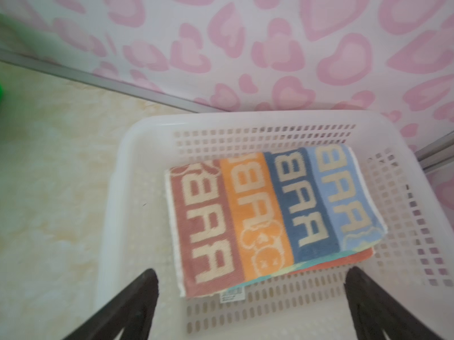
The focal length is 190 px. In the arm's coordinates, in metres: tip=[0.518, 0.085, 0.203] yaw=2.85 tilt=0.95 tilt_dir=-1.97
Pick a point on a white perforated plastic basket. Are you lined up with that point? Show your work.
White perforated plastic basket: at (118, 206)
Going straight down, the gripper lands at: (229, 276)
Error right in the picture: about -0.107 m
Error up in the picture: about 0.054 m
Picture right, in the arm's axes = (cos(yaw), sin(yaw)) = (cos(2.85), sin(2.85)) = (-0.958, 0.287)
Picture up, in the arm's axes = (-sin(yaw), cos(yaw)) = (-0.287, -0.958)
Move = error right * picture right + error up * picture up = -0.107 * (-0.958, 0.287) + 0.054 * (-0.287, -0.958) = (0.087, -0.082) m
New position = tip + move = (0.518, 0.085) + (0.087, -0.082) = (0.605, 0.003) m
Length of the move = sqrt(0.087^2 + (-0.082)^2) = 0.120 m
Lined up (within 0.02 m)? 0.120 >= 0.02, so no
